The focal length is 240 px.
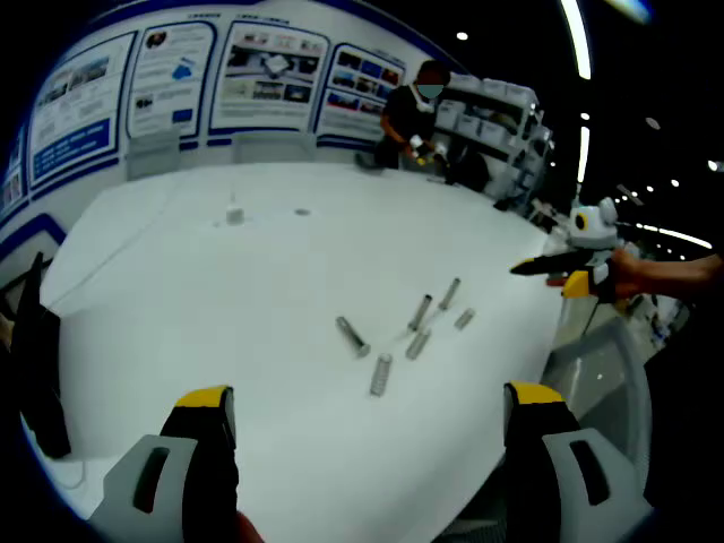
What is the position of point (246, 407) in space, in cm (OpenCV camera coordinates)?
(-11.4, 12.5, 18.5)

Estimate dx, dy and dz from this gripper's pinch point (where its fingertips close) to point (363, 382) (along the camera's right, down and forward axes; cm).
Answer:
(-0.5, 5.7, 12.9)

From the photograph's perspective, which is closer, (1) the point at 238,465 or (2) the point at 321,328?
(1) the point at 238,465

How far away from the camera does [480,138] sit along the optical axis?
6.617 feet

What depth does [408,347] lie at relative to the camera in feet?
0.966

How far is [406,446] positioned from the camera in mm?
191

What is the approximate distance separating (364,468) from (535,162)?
3691 mm

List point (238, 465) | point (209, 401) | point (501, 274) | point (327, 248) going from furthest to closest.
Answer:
1. point (501, 274)
2. point (327, 248)
3. point (238, 465)
4. point (209, 401)

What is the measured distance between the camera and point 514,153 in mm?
1757

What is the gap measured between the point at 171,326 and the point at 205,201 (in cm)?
41.8

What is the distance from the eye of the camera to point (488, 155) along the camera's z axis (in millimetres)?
2198

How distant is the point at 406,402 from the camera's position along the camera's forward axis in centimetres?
23.4

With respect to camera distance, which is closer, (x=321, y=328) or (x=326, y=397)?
(x=326, y=397)

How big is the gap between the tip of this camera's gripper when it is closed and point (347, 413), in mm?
124

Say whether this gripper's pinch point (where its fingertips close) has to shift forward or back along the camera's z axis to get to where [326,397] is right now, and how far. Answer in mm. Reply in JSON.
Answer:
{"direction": "forward", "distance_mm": 104}

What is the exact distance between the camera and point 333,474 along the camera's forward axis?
15.6 cm

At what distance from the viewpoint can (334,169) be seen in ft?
3.441

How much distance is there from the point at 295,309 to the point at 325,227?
25.7 centimetres

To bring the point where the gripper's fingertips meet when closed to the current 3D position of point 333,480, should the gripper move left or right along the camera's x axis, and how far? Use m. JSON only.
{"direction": "left", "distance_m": 0.031}

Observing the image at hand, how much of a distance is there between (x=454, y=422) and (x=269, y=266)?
0.342 meters

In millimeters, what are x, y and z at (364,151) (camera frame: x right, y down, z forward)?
(-8, -1464, 2521)

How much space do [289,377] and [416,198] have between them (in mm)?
877

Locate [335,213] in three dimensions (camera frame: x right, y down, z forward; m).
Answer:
(-0.077, -0.163, 0.596)

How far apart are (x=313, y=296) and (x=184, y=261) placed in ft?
0.762

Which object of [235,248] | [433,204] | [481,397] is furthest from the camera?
[433,204]

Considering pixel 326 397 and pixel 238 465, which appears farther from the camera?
pixel 326 397

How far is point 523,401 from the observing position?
0.080 metres
